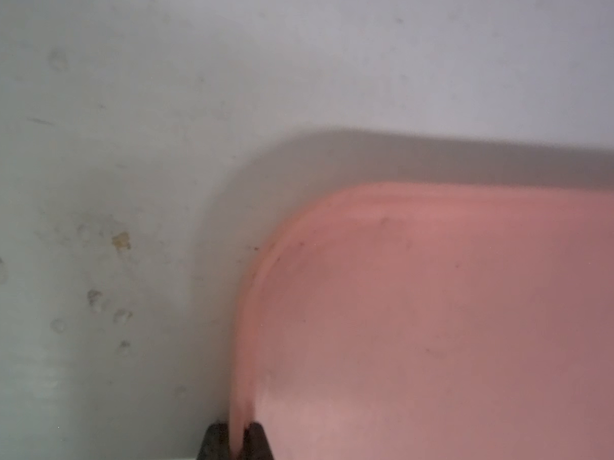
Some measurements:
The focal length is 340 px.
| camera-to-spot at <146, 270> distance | 7.7 centimetres |
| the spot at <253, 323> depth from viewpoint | 9.0 centimetres |
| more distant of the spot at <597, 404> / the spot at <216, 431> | the spot at <597, 404> |
